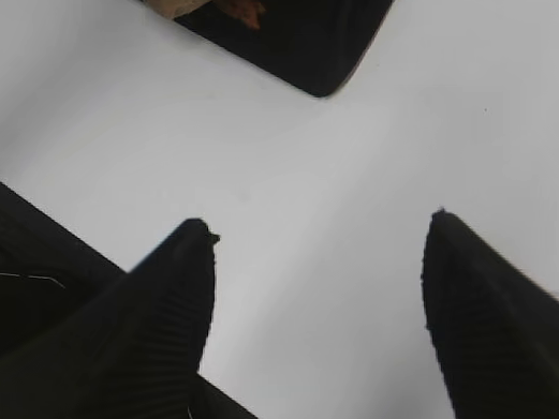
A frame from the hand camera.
**Question:** What's the left-right and up-down distance between where the gripper is pointing and the black bag at (307, 11) (meters)? Reply in plain English.
**Answer:** Move the gripper 0.005 meters to the left and 0.018 meters up.

**Question:** Along the gripper's pointing direction, would the black bag at (307, 11) lie beyond a 0.1 meters advance?
**Answer:** yep

